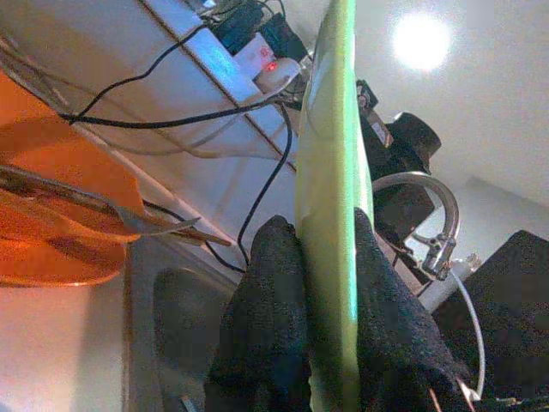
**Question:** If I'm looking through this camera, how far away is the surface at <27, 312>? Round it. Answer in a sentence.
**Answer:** The camera sees the surface at <27, 312> at a depth of 0.21 m.

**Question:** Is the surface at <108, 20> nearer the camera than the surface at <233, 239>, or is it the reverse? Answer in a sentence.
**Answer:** Between the surface at <108, 20> and the surface at <233, 239>, the one that comes first in depth is the surface at <108, 20>.

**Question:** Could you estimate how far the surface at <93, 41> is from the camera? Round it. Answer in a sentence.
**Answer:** The estimated depth of the surface at <93, 41> from the camera is 0.39 m.

